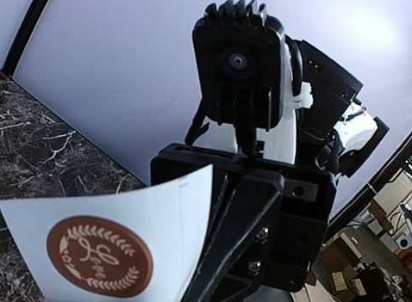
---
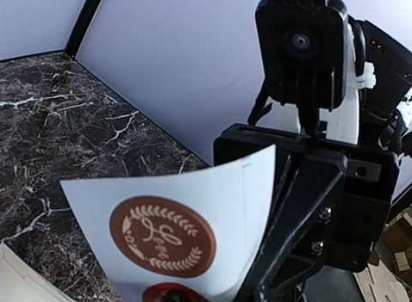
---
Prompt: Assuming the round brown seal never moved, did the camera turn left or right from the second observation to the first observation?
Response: right

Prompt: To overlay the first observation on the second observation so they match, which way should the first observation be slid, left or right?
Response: right

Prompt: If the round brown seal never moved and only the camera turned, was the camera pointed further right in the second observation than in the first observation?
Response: no

